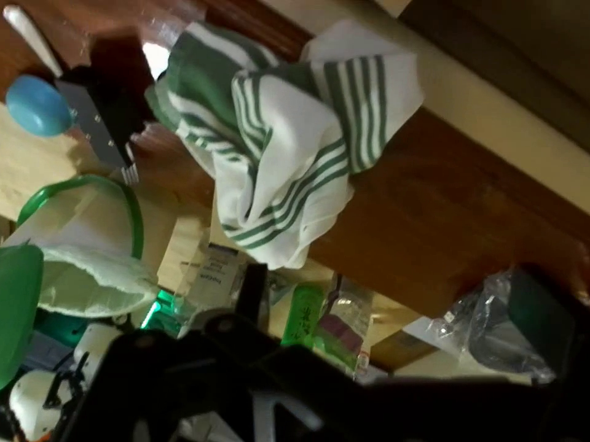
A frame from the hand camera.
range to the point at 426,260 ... 0.581 m
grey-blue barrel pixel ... Not in the image
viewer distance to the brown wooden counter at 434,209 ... 0.513 m
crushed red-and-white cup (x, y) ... Not in the image
